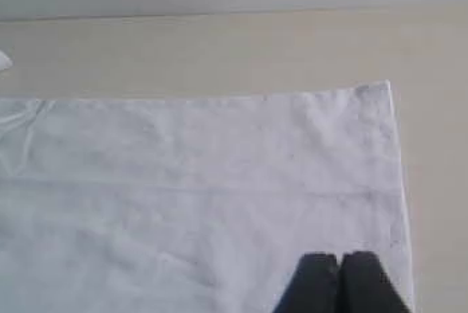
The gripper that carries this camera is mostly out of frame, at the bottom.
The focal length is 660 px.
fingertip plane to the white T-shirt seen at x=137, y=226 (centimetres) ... 26.4
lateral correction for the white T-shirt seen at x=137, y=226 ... left
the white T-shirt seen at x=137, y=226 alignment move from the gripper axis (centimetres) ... left 12.1; down 13.3
